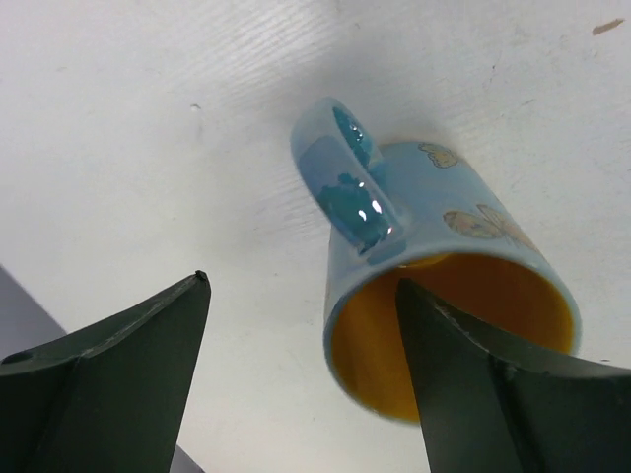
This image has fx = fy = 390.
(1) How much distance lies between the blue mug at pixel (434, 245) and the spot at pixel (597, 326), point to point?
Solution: Around 223 millimeters.
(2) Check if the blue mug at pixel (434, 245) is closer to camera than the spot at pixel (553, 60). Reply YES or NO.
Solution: YES.
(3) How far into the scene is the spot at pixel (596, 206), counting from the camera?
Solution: Around 217 millimeters.
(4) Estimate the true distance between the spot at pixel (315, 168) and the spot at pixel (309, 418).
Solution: Around 277 millimeters.
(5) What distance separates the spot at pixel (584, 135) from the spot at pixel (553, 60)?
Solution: Around 44 millimeters.
